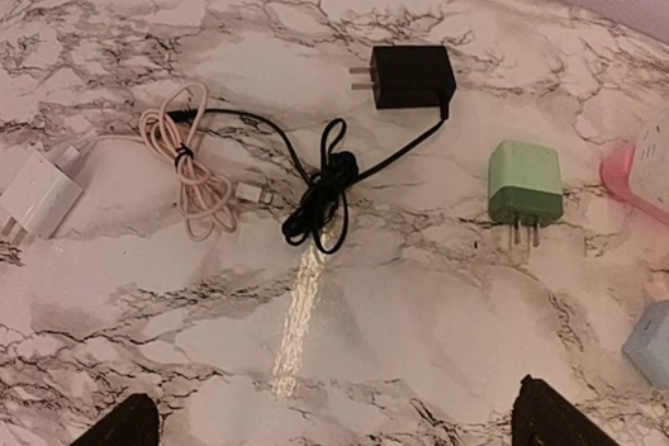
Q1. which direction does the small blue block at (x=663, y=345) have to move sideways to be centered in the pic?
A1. left

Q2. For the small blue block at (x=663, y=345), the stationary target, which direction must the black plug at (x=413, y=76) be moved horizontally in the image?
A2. right

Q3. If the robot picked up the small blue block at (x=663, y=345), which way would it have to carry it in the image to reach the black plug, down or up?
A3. up

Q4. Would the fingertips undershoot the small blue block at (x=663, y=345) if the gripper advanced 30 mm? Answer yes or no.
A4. yes

